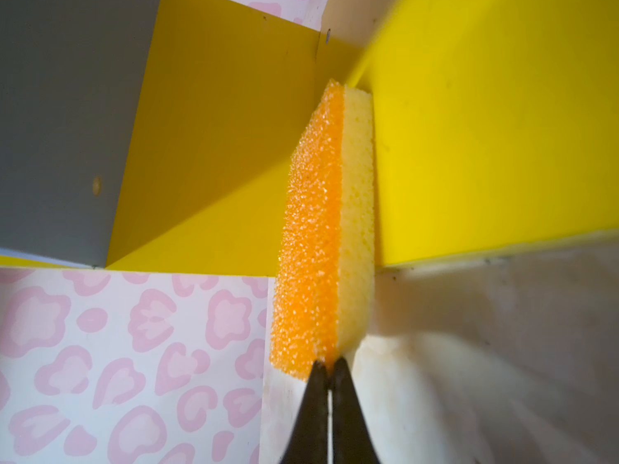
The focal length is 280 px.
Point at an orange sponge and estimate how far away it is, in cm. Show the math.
Location: (326, 273)
Edge pixels: (316, 359), (347, 87)
Apparent size = sqrt((347 - 316)^2 + (359 - 87)^2) = 274 px
Real size: about 10.1 cm
Distance = focal length * real size / apparent size = 280 * 10.1 / 274 = 10.3 cm
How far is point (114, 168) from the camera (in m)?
0.155
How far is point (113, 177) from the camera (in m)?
0.153
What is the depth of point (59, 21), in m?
0.101
